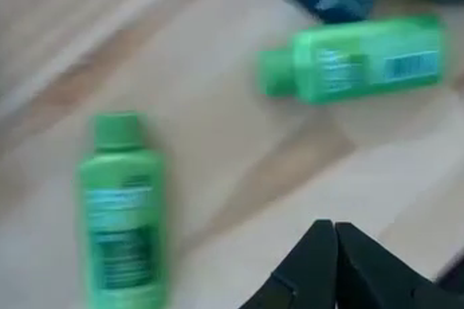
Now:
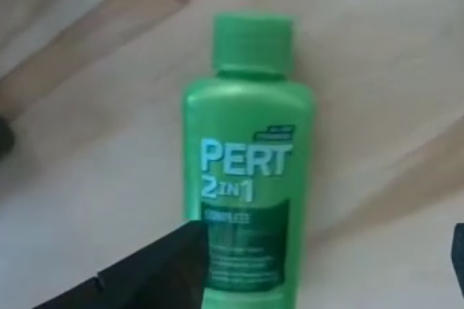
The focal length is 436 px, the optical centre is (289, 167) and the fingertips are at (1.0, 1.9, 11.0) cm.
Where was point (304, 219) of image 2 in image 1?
[168, 237]
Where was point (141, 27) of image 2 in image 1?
[41, 126]
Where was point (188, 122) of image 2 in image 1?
[81, 182]
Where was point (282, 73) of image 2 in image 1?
[137, 145]
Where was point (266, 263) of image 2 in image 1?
[142, 265]
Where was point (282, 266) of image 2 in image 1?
[153, 266]
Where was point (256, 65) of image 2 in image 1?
[120, 142]
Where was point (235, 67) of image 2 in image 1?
[106, 145]
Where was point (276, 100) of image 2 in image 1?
[135, 161]
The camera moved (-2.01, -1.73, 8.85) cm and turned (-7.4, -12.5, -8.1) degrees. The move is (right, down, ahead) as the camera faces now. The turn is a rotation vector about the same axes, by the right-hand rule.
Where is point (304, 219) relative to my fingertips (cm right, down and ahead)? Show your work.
Match in image 1: (168, 237)
Lens distortion: small
Without the rotation = (168, 237) rotated by (7.4, 12.5, 8.1) degrees = (262, 168)
Shift in y = 168 - 219 = -51 px
Pixels from centre = 168 - 167 = 1 px
Depth = (focal length · move down - pixels from centre · move ahead) / shift = (436 · (-1.73) - 1 · 8.85) / (-51) = (-754.28 - 8.85) / (-51) = -763.13 / (-51) = 15.0 cm
Right of the camera = (x - centre x) · depth / focal length = (304 - 289) · 15.0 / 436 = 0.5 cm
Down from the camera = (y - centre y) · depth / focal length = (219 - 167) · 15.0 / 436 = 1.8 cm
From the fingertips = (right, down, depth) - fingertips = (0.5, 1.8, 15.0) - (1.0, 1.9, 11.0) = (-0.5, -0.1, 4.0) cm
Between the fingers? no
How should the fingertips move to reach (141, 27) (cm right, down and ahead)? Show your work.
Match in image 1: (41, 126)
Lens distortion: small
Without the rotation = (41, 126) rotated by (7.4, 12.5, 8.1) degrees = (161, 48)
Shift in y = 48 - 27 = 21 px
Pixels from centre = 48 - 167 = -119 px
Depth = (focal length · move down - pixels from centre · move ahead) / shift = (436 · (-1.73) - (-119) · 8.85) / 21 = (-754.28 - (-1053.15)) / 21 = 298.87 / 21 = 14.2 cm
Right of the camera = (x - centre x) · depth / focal length = (141 - 289) · 14.2 / 436 = -4.8 cm
Down from the camera = (y - centre y) · depth / focal length = (27 - 167) · 14.2 / 436 = -4.6 cm
From the fingertips = (right, down, depth) - fingertips = (-4.8, -4.6, 14.2) - (1.0, 1.9, 11.0) = (-5.8, -6.5, 3.2) cm
Between the fingers? no
